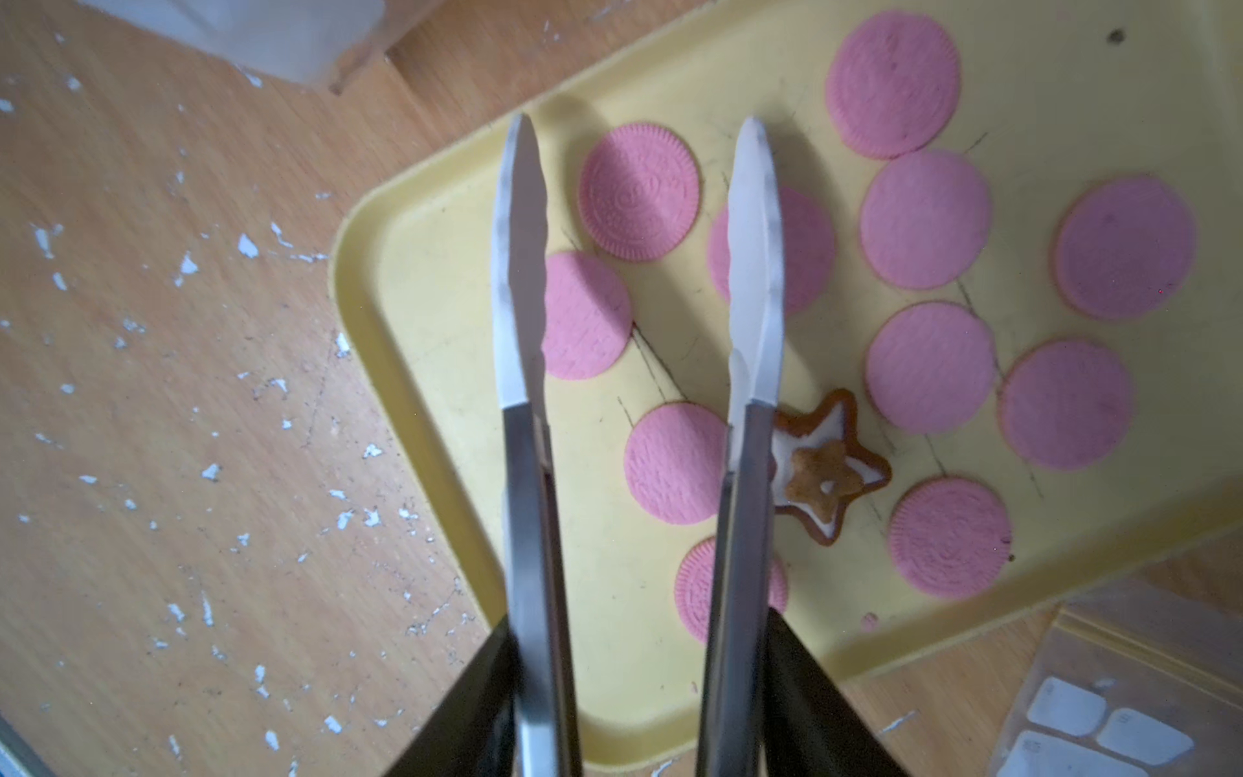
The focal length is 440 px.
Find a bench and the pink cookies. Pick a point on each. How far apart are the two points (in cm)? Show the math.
Bench: at (169, 337), depth ≈ 17.1 cm
Pink cookies: at (639, 191), depth ≈ 15.3 cm
Gap across the image ≈ 19.1 cm
Depth gap = 17.1 - 15.3 = 1.8 cm
Straight-line distance = √(gap across the image² + depth gap²) = √(19.1² + 1.8²) = 19.2 cm
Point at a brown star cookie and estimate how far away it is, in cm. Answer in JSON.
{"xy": [824, 471], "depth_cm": 14.4}
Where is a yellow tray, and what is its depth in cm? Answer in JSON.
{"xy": [431, 303], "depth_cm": 16.2}
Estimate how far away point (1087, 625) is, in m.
0.163
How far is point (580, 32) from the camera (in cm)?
15.1
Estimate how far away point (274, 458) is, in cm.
17.4
